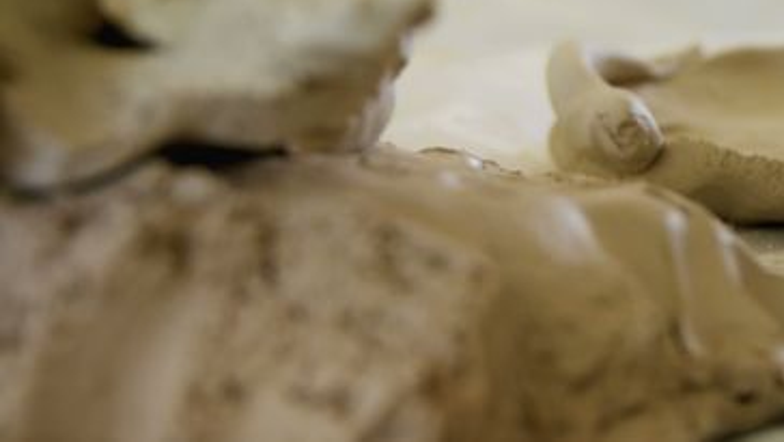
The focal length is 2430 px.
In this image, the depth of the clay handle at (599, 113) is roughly 540 mm.
